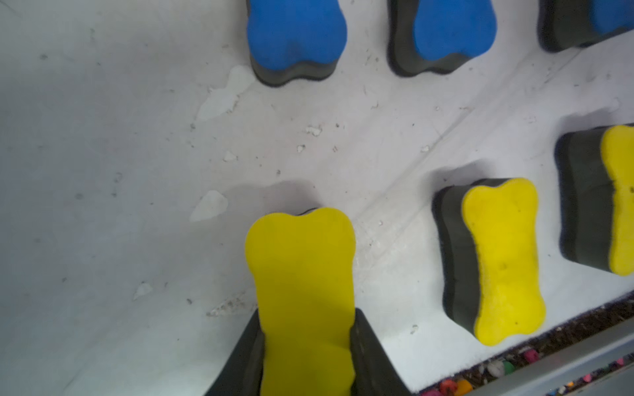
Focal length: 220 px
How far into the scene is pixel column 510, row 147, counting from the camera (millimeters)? The depth is 120 millimeters.
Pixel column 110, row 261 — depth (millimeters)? I'd say 97 millimeters.
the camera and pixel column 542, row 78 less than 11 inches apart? yep
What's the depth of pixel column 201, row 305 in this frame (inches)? It's about 4.1 inches away.
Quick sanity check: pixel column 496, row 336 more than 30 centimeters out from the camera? nope
